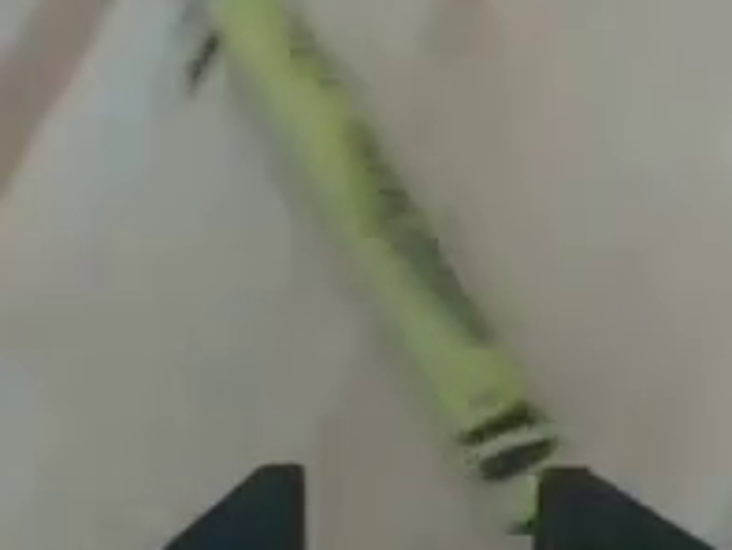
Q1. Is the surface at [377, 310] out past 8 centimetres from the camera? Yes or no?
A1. Yes.

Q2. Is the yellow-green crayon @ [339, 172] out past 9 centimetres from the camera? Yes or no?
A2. Yes.

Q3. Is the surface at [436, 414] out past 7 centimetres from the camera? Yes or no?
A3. Yes.

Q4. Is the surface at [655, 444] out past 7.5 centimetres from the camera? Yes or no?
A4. Yes.

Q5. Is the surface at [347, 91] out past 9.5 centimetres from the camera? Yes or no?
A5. Yes.

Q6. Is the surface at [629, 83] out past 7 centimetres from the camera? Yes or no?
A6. Yes.

